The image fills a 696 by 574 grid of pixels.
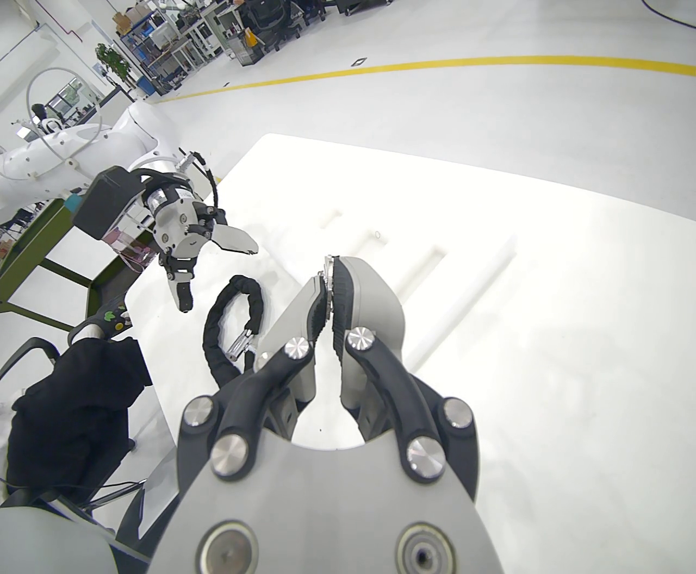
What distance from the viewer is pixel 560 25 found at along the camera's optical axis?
4.298ft

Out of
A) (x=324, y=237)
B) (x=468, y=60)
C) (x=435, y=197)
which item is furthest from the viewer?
(x=468, y=60)

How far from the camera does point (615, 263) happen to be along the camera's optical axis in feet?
0.803

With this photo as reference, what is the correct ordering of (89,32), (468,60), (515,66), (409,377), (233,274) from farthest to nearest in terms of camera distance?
(89,32) > (468,60) > (515,66) > (233,274) > (409,377)

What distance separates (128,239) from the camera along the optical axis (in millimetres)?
999

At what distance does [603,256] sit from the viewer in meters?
0.252

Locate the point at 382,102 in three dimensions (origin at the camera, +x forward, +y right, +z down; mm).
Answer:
(1630, 279, -1126)

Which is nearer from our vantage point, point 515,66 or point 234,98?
point 515,66

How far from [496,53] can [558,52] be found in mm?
330

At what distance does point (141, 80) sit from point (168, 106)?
2.772 feet

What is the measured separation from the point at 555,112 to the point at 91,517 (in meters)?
2.177

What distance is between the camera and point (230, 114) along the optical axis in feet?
9.165

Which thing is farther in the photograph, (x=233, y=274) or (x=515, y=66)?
(x=515, y=66)

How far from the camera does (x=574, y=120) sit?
3.288 ft

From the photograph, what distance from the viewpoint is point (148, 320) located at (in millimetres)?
558

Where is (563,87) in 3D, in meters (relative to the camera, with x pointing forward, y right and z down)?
(1.102, 1.061, -0.895)

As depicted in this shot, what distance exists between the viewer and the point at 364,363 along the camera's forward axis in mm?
80

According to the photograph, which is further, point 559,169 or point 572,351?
point 559,169

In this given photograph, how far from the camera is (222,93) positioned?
10.899 feet

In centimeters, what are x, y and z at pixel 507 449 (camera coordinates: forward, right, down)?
(22.2, 15.3, 15.6)

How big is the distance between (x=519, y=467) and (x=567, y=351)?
115 mm

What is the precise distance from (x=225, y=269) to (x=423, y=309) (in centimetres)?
40.3

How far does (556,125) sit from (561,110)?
11.1 centimetres
